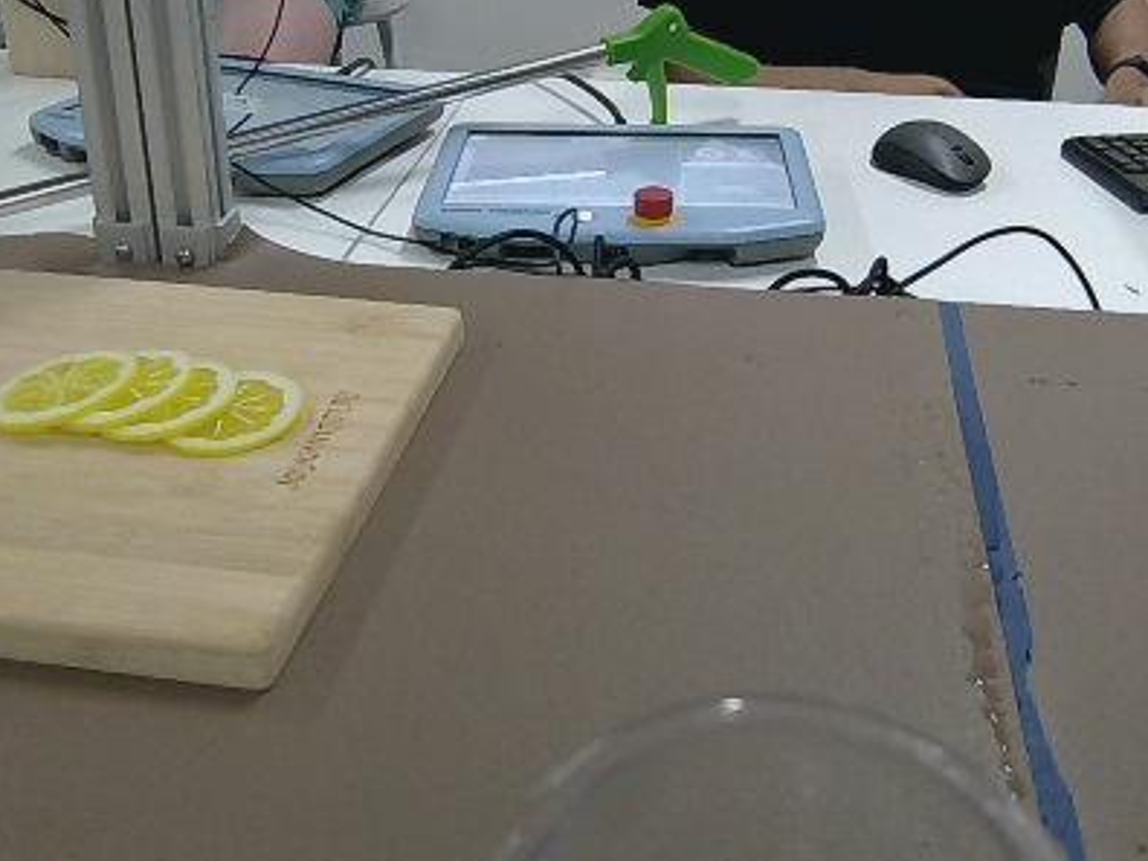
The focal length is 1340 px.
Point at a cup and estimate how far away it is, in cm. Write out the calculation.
Location: (772, 821)
Endpoints: (517, 823), (1039, 823)
Apparent size = 1039 - 517 = 522 px
True size: about 14.8 cm
Distance from the camera = focal length * true size / apparent size = 1340 * 14.8 / 522 = 38.0 cm
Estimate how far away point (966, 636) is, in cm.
45.3
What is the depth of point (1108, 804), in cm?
38.8
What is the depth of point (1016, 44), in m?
1.527
